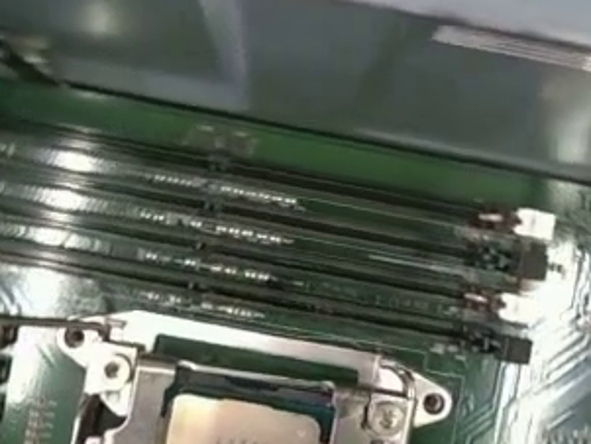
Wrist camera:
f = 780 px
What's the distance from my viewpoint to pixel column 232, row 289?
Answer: 20.1 centimetres
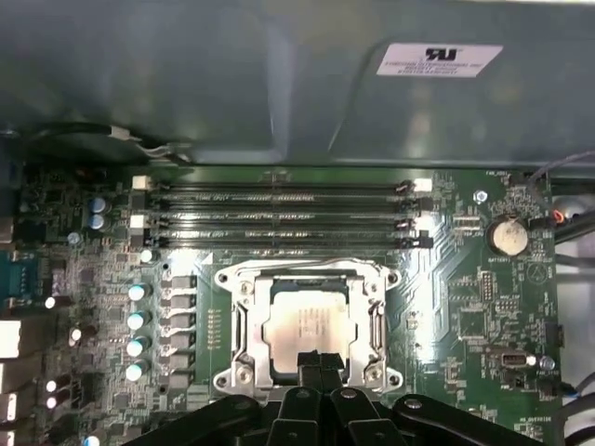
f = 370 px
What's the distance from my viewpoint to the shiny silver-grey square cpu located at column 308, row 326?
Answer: 19.7 centimetres
